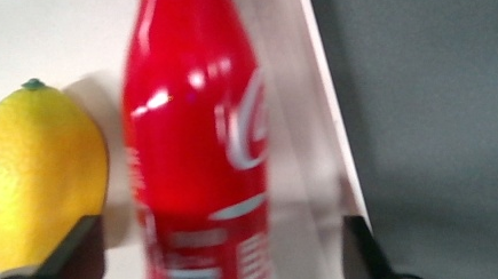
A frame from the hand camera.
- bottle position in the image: (200,144)
